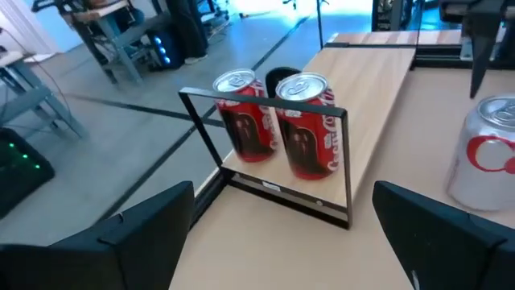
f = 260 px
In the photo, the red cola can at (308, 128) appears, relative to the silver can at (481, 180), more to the left.
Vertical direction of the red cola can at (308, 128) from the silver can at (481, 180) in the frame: up
